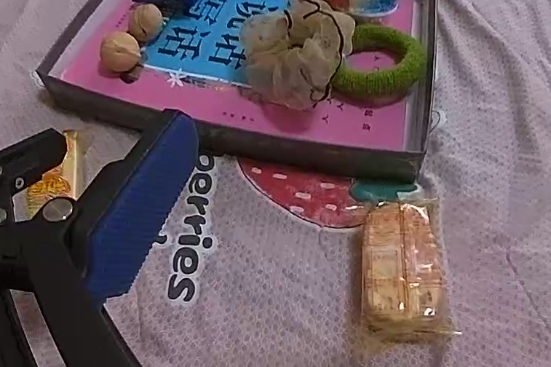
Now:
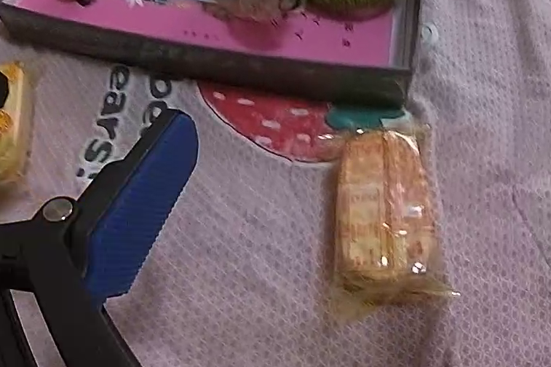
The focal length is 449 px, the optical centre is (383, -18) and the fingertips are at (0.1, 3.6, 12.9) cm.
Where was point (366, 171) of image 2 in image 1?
[385, 236]
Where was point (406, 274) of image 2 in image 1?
[419, 316]
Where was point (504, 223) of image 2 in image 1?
[499, 278]
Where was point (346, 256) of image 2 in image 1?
[370, 303]
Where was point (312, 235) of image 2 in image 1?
[340, 287]
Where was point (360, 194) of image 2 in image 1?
[381, 255]
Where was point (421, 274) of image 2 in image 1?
[430, 317]
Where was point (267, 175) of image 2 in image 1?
[301, 238]
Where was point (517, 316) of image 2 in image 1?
[510, 352]
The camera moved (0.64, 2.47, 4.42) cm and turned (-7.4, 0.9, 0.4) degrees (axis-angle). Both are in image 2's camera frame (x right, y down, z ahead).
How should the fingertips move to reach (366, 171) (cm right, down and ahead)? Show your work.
Match in image 1: (385, 236)
Lens distortion: too large to triangulate
Depth by eye ~ 18.6 cm
Right of the camera ~ -0.8 cm
Down from the camera ~ 8.3 cm
From the fingertips = (right, down, depth) - fingertips = (-0.8, 8.3, 18.6) - (0.1, 3.6, 12.9) = (-0.9, 4.7, 5.7) cm
Between the fingers? no
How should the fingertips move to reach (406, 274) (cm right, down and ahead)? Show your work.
Match in image 1: (419, 316)
Lens distortion: too large to triangulate
Depth by eye ~ 14.5 cm
Right of the camera ~ 0.9 cm
Down from the camera ~ 11.1 cm
From the fingertips = (right, down, depth) - fingertips = (0.9, 11.1, 14.5) - (0.1, 3.6, 12.9) = (0.8, 7.5, 1.6) cm
Between the fingers? no
